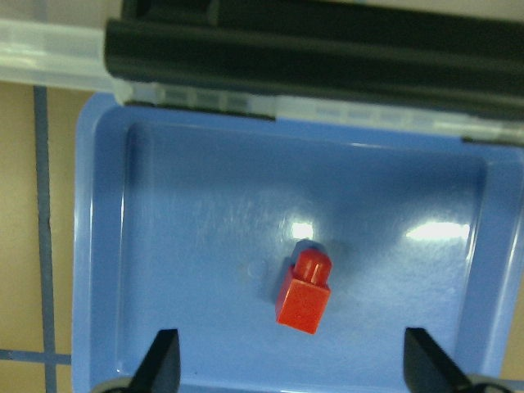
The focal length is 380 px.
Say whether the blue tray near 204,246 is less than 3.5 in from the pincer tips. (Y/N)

N

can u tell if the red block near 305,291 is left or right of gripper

right

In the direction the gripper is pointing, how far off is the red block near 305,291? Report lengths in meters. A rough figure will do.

0.12

